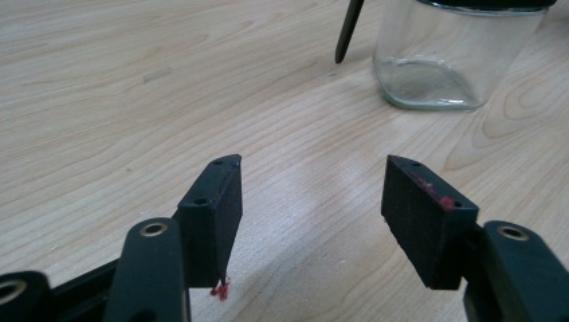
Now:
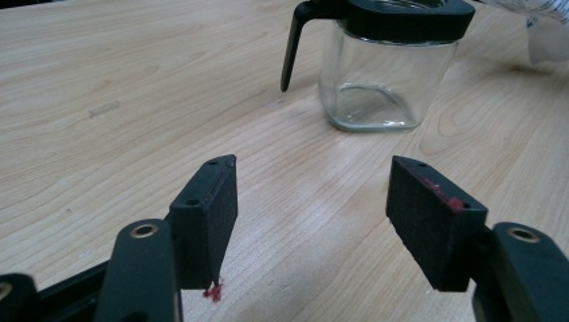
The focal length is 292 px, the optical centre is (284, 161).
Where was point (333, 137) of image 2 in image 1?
[388, 113]
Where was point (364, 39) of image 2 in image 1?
[436, 5]
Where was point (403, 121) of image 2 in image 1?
[464, 100]
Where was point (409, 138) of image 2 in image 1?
[471, 119]
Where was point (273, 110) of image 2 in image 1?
[324, 83]
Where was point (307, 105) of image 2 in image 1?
[360, 79]
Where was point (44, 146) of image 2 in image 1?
[104, 108]
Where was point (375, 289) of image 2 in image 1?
hidden
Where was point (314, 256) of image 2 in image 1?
[369, 232]
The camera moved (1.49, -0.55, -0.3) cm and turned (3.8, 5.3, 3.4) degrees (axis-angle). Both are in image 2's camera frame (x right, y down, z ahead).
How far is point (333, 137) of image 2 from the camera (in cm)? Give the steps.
Same point in image 1: (388, 113)
Lens distortion: small
Without the rotation = (388, 113) rotated by (-3.8, -5.3, -3.4) degrees = (355, 129)
Parallax in x = 355 - 333 = 22 px
Pixels from centre = 355 - 284 = 71 px
Depth = (focal length × move right - pixels from centre × move ahead) / parallax = (292 × 1.49 - 71 × (-0.3)) / 22 = (435.08 - (-21.3)) / 22 = 456.38 / 22 = 20.7 cm
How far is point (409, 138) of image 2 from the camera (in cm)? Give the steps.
Same point in image 1: (471, 119)
Lens distortion: small
Without the rotation = (471, 119) rotated by (-3.8, -5.3, -3.4) degrees = (432, 131)
Parallax in x = 432 - 409 = 23 px
Pixels from centre = 432 - 284 = 148 px
Depth = (focal length × move right - pixels from centre × move ahead) / parallax = (292 × 1.49 - 148 × (-0.3)) / 23 = (435.08 - (-44.4)) / 23 = 479.48 / 23 = 20.8 cm
